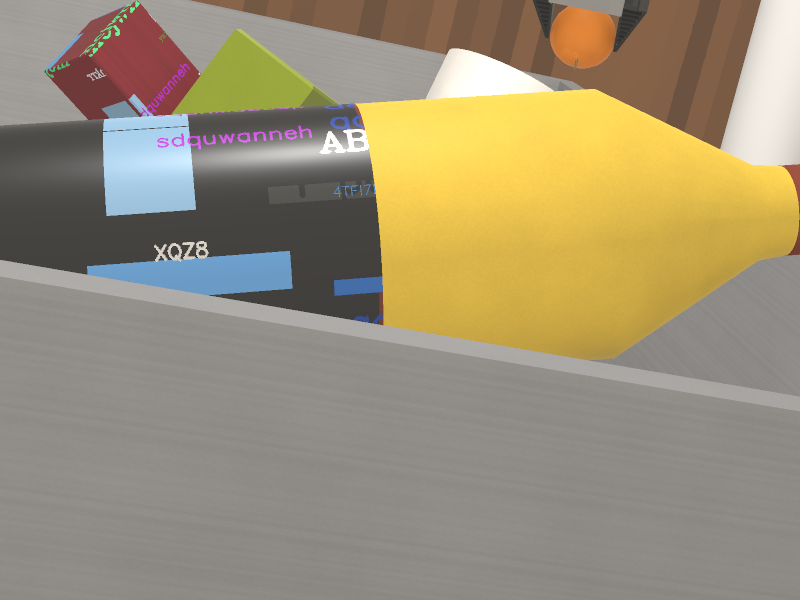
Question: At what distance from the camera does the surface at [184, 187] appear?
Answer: 16.7 in from the camera.

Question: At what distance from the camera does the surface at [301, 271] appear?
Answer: 16.8 in from the camera.

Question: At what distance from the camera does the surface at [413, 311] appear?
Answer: 17.2 in from the camera.

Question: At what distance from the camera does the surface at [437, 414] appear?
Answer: 13.4 in from the camera.

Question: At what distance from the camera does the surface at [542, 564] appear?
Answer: 14.0 in from the camera.

